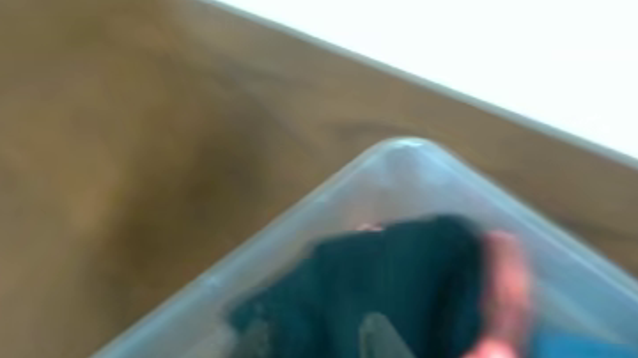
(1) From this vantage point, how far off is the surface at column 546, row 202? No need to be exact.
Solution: 47 centimetres.
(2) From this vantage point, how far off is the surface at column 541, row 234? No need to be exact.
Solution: 30 centimetres.
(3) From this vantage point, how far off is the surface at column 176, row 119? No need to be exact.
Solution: 68 centimetres.
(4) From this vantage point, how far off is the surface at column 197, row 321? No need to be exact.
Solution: 34 centimetres.
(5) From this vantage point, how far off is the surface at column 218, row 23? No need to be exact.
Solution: 79 centimetres.
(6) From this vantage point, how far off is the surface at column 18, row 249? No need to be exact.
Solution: 61 centimetres.
